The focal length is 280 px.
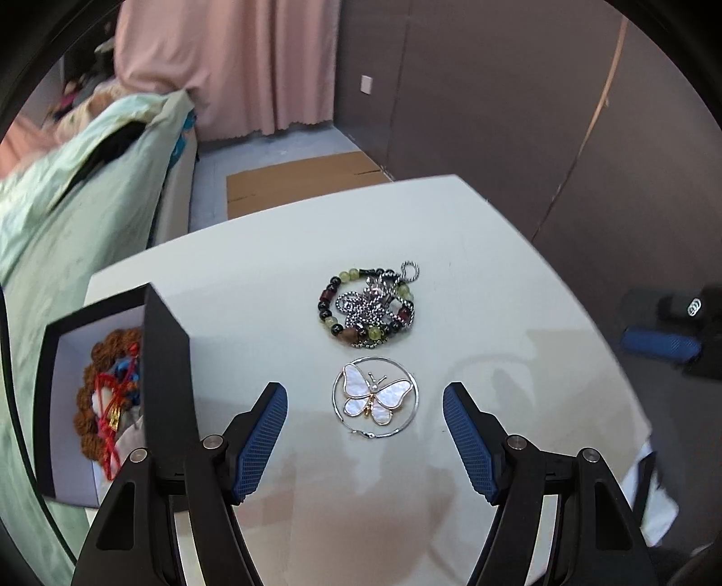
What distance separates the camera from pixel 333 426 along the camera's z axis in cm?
14.5

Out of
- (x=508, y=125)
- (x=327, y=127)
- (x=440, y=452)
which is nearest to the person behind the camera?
(x=440, y=452)

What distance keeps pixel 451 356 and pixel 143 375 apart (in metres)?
0.175

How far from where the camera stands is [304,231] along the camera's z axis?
0.228 metres

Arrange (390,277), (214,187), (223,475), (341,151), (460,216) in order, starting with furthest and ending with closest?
1. (341,151)
2. (214,187)
3. (460,216)
4. (390,277)
5. (223,475)

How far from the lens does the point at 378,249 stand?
22.2 cm

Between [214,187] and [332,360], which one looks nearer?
[332,360]

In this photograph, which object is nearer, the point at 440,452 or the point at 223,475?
the point at 223,475

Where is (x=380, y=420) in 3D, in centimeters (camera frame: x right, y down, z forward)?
(1.0, 6.1, 14.9)

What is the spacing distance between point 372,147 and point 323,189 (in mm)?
363

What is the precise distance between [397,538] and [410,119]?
1087 millimetres

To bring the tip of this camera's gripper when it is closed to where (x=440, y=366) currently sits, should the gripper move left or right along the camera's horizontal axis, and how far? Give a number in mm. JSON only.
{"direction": "right", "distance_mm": 49}

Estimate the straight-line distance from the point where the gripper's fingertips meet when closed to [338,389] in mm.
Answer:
32

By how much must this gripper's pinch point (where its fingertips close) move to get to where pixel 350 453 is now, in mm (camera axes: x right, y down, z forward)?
(-6, 41, 7)

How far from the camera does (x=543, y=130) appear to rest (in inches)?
16.19

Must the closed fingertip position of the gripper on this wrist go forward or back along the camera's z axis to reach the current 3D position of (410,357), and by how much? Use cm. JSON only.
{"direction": "forward", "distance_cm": 4.2}

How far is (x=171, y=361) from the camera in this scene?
0.125m

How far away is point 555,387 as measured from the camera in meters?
0.162

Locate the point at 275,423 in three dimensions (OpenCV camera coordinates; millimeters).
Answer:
(-33, 42, 97)

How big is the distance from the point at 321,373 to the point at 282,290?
6.9 cm

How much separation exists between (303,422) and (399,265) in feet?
0.443

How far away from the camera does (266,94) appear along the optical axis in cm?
102.6

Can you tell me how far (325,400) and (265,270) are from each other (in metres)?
0.110

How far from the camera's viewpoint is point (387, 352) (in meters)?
0.173

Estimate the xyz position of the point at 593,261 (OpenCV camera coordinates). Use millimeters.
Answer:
(482, -110, 426)

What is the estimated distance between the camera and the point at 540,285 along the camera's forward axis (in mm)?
212

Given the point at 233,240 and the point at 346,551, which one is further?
the point at 233,240
